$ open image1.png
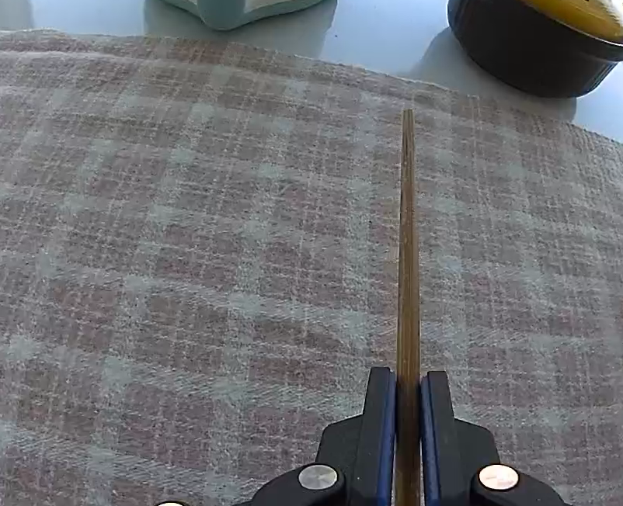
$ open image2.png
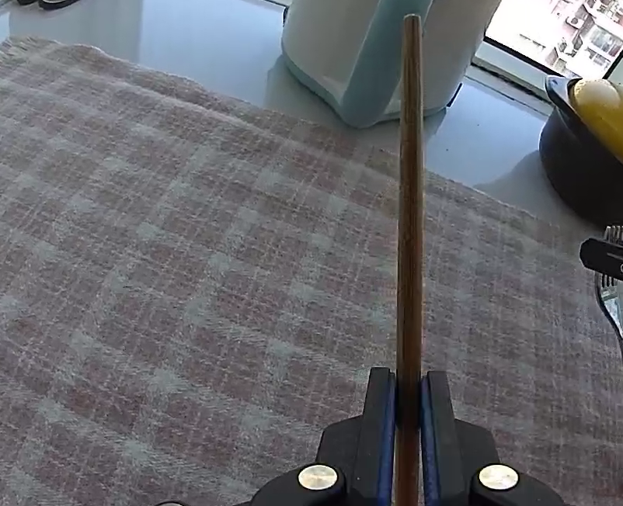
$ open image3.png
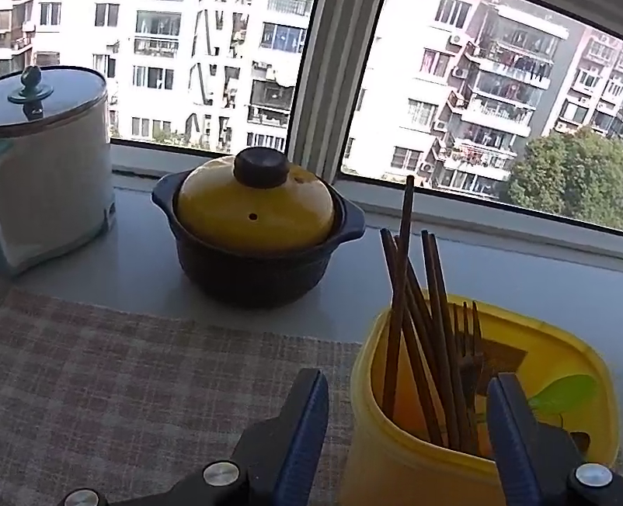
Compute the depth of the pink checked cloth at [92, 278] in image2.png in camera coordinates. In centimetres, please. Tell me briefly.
24.4 cm.
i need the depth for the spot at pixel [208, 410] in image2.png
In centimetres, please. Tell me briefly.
Approximately 21.8 cm.
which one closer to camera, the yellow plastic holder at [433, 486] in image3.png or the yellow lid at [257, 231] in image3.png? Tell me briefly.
The yellow plastic holder, by the look of it.
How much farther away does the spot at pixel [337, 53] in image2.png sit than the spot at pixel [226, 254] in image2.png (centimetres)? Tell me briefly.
6.8 cm more distance.
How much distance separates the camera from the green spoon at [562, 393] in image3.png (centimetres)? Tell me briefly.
It's 25.7 cm away.
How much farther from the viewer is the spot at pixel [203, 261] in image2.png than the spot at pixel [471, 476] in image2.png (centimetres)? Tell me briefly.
Depth difference is 19.1 cm.
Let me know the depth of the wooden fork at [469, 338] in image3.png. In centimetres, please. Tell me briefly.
Its depth is about 27.8 cm.
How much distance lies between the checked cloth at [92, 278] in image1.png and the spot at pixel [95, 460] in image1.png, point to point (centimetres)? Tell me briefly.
Best guess: 8.0 cm.
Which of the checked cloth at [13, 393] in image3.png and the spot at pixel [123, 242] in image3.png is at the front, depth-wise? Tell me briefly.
The checked cloth at [13, 393] in image3.png is closer.
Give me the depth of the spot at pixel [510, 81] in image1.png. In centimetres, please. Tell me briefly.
Maybe 33.3 cm.
